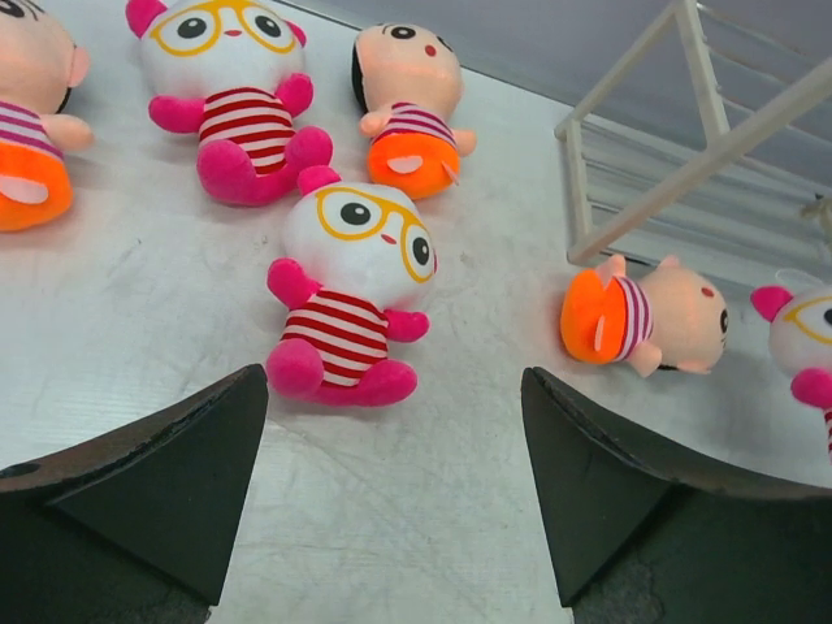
With a gradient filter shading the lower part of the frame, which of the shelved pink doll located at [221, 59] or the pink-striped doll located at [798, 317] receives heavier shading?
=> the pink-striped doll
Trimming one side off the image so that the shelved pink doll located at [221, 59] stays in, which side goes, the left or right?
=> right
Suppose the mid peach doll located at [406, 68] and the pink-striped doll located at [798, 317] trade spots. Would the mid peach doll located at [406, 68] then be the one farther left in the image?
=> no
If this camera image were flipped horizontally twice, which side of the shelved pink doll located at [221, 59] would the mid peach doll located at [406, 68] be on: right or left?
=> right
